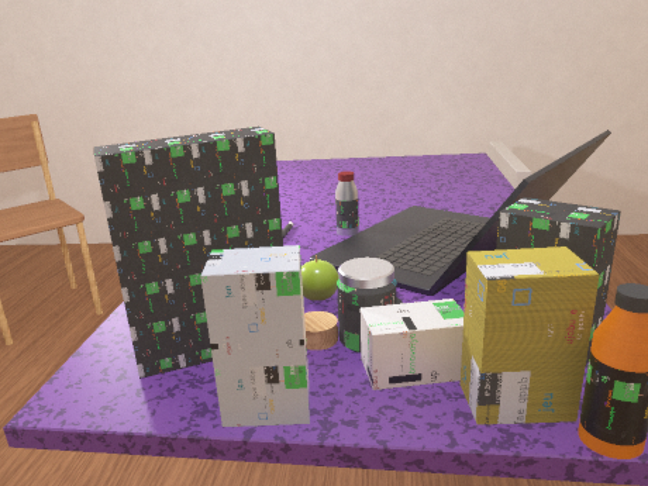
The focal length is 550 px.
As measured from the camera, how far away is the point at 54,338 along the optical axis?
2.216m

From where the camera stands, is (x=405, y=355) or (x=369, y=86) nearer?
(x=405, y=355)

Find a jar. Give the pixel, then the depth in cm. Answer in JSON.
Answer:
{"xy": [361, 293], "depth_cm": 64.7}

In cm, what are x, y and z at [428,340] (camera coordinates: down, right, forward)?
(10.4, 11.1, 59.7)

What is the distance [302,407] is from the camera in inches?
21.72

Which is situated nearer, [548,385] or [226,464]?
[548,385]

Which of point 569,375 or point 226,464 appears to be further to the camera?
point 226,464

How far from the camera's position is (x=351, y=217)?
1.066 m

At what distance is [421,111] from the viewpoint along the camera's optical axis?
113.50 inches

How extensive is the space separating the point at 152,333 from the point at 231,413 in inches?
5.92

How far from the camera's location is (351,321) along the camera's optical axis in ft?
2.182

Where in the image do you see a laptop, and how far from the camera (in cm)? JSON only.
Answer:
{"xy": [447, 233], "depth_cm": 102.9}

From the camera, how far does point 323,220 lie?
1177mm

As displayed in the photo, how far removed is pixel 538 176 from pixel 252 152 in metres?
0.352

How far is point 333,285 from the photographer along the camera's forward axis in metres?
0.799

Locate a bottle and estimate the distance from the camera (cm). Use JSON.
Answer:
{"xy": [347, 204], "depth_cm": 105.6}

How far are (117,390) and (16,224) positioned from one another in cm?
187.5

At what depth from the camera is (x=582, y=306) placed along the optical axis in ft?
1.663

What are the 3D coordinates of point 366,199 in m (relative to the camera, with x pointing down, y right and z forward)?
(-0.101, 0.098, 1.307)

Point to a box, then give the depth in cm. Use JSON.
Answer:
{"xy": [526, 334], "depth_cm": 51.6}

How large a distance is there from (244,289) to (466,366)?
24.8cm
